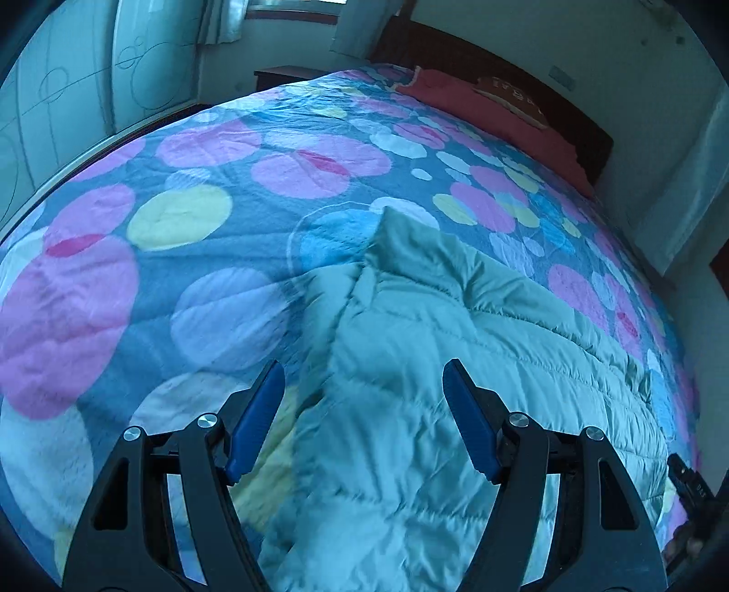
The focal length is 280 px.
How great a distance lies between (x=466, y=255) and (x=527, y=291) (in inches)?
2.67

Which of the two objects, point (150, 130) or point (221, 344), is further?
point (150, 130)

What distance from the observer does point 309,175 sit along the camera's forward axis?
30.1 centimetres

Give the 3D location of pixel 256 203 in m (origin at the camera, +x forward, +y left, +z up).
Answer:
(0.241, 0.102, 0.086)

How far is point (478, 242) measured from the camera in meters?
0.319

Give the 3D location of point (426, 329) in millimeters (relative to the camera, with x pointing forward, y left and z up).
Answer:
(168, -37, -21)

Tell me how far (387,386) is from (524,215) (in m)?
0.442

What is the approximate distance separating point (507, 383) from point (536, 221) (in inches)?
16.12

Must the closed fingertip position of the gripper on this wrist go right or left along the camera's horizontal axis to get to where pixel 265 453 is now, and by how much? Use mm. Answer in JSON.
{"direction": "left", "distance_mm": 52}

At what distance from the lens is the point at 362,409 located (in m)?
0.128

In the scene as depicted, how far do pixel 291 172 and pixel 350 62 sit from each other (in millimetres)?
1504

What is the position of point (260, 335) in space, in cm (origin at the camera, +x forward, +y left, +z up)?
(16.5, 6.5, -2.6)

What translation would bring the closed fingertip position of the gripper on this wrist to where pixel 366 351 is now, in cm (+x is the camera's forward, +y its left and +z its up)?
(1.6, -0.1, 0.5)

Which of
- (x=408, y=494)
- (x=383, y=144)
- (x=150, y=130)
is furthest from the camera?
(x=150, y=130)

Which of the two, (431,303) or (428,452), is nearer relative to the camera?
(428,452)

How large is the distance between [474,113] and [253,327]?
1.137 meters

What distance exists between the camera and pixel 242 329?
0.163m

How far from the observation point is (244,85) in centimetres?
140.6

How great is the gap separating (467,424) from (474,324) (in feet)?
0.369

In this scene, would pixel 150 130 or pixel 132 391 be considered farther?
pixel 150 130

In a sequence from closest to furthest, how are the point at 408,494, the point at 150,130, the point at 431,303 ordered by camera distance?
the point at 408,494, the point at 431,303, the point at 150,130

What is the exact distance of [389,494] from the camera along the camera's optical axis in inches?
4.23

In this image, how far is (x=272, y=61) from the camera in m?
1.255

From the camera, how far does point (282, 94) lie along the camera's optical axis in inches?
19.77

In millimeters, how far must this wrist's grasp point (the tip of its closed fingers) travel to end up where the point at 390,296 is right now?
65

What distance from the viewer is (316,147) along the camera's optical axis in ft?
1.172

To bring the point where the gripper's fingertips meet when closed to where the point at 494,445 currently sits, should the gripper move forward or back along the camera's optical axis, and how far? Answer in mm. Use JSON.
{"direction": "back", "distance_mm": 66}
